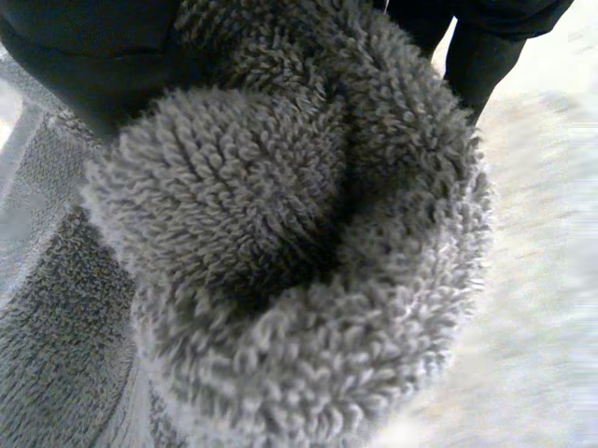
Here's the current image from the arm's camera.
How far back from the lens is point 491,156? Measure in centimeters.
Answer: approx. 50.4 centimeters
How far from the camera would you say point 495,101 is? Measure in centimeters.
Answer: approx. 50.8 centimeters
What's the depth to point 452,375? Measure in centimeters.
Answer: approx. 48.2 centimeters
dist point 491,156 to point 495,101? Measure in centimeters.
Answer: approx. 7.8 centimeters
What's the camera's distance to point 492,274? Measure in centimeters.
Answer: approx. 48.8 centimeters
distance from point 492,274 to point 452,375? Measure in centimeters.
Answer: approx. 14.4 centimeters
